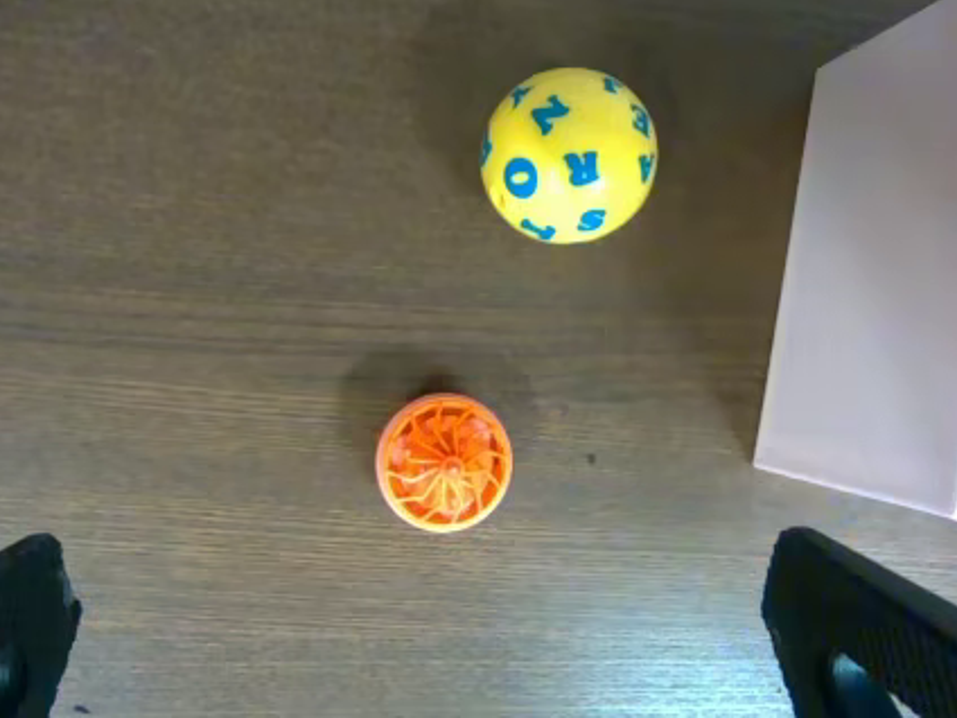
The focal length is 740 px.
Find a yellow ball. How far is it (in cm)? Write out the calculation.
Position in the image: (567, 156)
Edges: (481, 155), (655, 155)
Apparent size = 655 - 481 = 174 px
Actual size ~ 6.2 cm
Depth = focal length * actual size / apparent size = 740 * 6.2 / 174 = 26.4 cm
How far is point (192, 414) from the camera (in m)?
0.288
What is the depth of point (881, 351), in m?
0.264
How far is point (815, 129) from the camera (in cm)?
32.8
